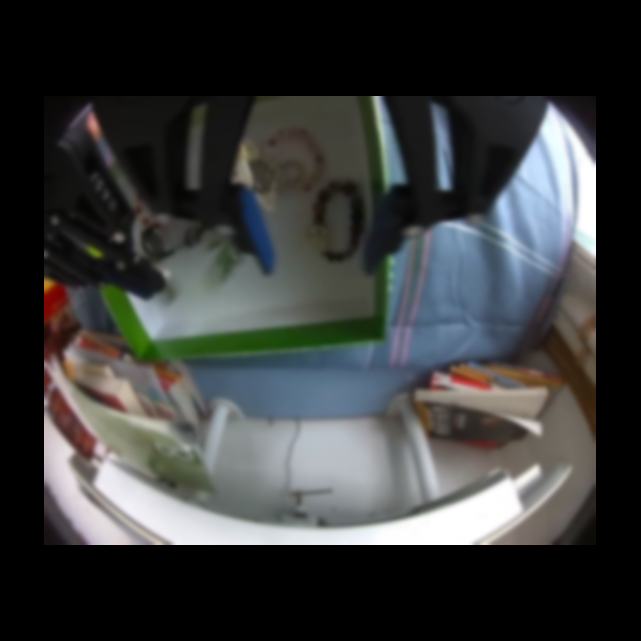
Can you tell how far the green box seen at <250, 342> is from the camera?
It's roughly 0.179 metres from the lens.
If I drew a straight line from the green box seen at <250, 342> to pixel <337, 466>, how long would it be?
0.287 metres or so.
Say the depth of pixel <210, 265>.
Somewhere near 0.197 metres.
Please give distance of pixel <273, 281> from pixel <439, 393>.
0.266 metres or so.
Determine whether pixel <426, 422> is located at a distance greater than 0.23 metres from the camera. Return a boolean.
true
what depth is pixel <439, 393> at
Close to 0.261 metres.
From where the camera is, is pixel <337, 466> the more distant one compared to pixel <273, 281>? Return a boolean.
true
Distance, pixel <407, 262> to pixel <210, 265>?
Approximately 0.206 metres.
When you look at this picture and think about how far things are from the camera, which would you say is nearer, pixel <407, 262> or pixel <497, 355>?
Pixel <407, 262> is closer.
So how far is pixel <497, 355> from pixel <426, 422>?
approx 0.177 metres
